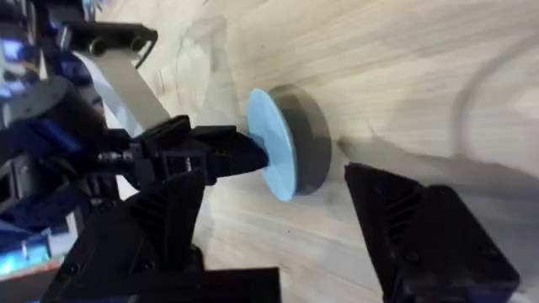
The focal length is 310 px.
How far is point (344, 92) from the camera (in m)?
0.250
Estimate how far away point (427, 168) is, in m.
0.206
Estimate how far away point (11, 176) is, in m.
0.317
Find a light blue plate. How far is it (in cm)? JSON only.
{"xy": [270, 134], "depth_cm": 29.9}
